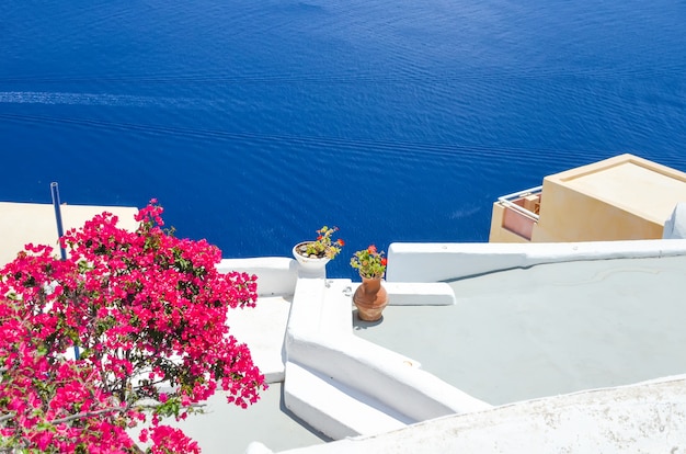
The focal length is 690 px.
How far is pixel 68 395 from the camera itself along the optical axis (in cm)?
320

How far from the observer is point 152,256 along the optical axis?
3.96 meters

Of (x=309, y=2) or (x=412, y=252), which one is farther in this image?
(x=309, y=2)

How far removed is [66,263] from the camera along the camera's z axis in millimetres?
3748

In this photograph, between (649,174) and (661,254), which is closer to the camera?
(661,254)

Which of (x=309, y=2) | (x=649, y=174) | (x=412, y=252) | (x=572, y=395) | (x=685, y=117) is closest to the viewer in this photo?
(x=572, y=395)

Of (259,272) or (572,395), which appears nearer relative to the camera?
(572,395)

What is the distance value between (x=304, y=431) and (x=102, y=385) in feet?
7.48

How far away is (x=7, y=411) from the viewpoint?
122 inches

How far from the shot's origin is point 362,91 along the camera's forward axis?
31.3 metres

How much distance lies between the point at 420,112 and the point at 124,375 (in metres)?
26.0

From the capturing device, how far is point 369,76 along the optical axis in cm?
3225

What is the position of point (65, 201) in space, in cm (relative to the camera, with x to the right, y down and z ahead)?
(-947, -88, 2344)

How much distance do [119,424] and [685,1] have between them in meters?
50.9

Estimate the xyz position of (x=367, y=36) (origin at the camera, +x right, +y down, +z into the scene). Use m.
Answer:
(1.34, -10.33, 37.34)

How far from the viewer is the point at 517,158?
26.2 m

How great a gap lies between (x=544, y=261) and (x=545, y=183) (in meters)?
3.48

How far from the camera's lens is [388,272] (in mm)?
7340

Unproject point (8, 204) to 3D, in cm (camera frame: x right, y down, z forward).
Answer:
(-677, -45, 1390)

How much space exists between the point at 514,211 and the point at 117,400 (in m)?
9.79

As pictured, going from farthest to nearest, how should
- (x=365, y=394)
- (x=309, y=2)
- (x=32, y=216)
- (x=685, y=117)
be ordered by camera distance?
(x=309, y=2) → (x=685, y=117) → (x=32, y=216) → (x=365, y=394)

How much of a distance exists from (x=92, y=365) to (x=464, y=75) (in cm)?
3057

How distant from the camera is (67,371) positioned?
3336 mm
